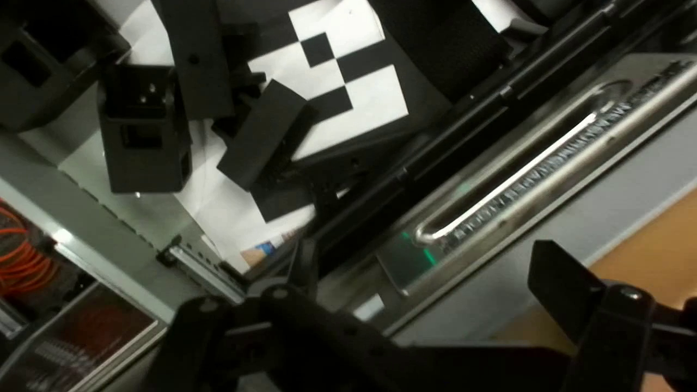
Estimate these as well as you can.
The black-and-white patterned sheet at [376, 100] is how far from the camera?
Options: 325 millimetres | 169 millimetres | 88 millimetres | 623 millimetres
325 millimetres

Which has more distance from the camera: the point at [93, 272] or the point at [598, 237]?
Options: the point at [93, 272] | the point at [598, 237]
the point at [93, 272]

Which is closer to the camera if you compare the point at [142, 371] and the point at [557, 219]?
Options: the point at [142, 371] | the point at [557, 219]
the point at [557, 219]

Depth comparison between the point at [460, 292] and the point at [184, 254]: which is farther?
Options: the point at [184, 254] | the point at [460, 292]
the point at [184, 254]

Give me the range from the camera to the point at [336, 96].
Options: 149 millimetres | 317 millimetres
317 millimetres

